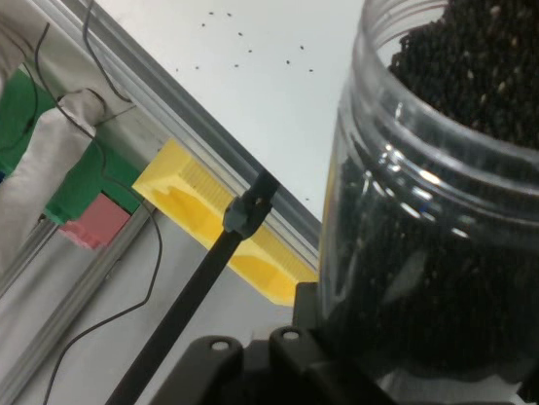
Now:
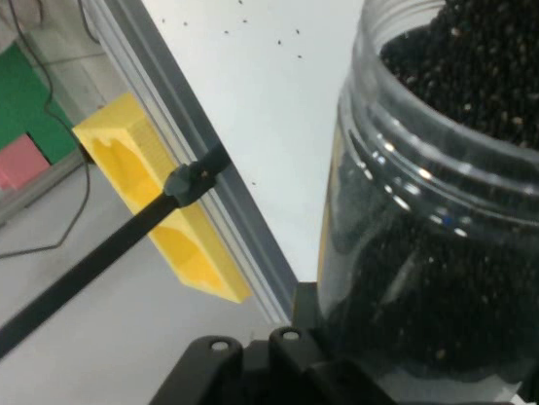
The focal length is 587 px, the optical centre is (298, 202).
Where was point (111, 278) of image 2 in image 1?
[210, 309]
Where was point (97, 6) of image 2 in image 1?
[119, 69]
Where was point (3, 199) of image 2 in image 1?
[97, 257]
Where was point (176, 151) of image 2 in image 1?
[230, 183]
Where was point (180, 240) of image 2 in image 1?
[258, 264]
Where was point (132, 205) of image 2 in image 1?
[205, 242]
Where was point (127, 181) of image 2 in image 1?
[195, 221]
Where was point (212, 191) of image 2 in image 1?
[273, 211]
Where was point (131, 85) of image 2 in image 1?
[171, 132]
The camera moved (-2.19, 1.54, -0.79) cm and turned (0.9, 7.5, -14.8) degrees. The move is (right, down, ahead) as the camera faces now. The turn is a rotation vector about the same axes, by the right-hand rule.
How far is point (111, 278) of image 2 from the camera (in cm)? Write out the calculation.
Same point in image 1: (210, 309)
Lens distortion: small
Without the rotation = (210, 309) rotated by (-0.9, -7.5, 14.8) degrees = (103, 285)
Shift in x = 103 − 111 = -8 px, too small to triangulate
Depth ≈ 145.6 cm
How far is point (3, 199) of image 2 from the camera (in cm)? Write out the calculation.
Same point in image 1: (97, 257)
Lens distortion: small
Without the rotation = (97, 257) rotated by (-0.9, -7.5, 14.8) degrees = (-2, 203)
Shift in x = -2 − 3 = -5 px, too small to triangulate
Depth ≈ 200.2 cm
